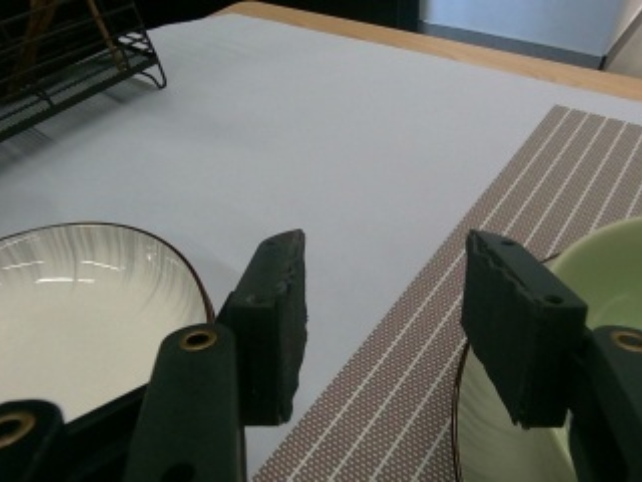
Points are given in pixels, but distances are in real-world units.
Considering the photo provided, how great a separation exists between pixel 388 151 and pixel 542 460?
0.215 m

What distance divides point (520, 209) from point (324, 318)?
0.435 feet

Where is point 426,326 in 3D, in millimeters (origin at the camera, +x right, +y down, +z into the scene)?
(51, 41, 206)

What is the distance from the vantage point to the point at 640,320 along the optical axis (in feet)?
0.501

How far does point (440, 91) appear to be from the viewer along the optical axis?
35.3cm

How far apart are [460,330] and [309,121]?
0.694 feet

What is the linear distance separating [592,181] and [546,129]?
60 millimetres

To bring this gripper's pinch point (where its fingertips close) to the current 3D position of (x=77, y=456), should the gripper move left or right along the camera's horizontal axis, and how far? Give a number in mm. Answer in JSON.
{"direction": "left", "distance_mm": 50}

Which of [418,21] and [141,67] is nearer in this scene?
[141,67]

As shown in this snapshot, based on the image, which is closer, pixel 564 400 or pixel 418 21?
pixel 564 400

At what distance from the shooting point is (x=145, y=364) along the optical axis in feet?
0.647

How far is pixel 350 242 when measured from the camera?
0.822 feet

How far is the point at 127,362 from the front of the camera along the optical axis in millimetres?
201

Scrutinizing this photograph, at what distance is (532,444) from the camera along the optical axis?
14.5 cm

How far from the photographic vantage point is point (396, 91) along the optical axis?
1.186 ft

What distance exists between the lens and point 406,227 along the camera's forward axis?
25.2 centimetres

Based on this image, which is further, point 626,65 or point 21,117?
point 626,65

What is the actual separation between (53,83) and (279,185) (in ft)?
0.909

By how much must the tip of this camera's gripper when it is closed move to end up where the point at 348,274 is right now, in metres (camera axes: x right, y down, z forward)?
(-0.001, 0.012, 0.123)

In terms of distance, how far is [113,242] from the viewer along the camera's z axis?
226 mm

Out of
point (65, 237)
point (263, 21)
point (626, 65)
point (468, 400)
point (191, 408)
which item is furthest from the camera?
point (626, 65)

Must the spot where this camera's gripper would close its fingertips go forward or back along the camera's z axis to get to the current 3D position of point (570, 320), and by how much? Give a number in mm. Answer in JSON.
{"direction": "back", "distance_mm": 44}

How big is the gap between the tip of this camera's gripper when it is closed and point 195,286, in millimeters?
105

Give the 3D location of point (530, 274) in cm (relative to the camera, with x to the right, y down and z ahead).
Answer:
(3.8, 0.6, 7.7)

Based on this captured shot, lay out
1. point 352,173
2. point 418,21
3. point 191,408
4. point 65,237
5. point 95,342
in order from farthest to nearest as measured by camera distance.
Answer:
1. point 418,21
2. point 352,173
3. point 65,237
4. point 95,342
5. point 191,408

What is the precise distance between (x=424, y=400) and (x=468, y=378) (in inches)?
1.40

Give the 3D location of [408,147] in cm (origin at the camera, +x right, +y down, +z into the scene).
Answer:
(6.2, -6.6, 30.6)
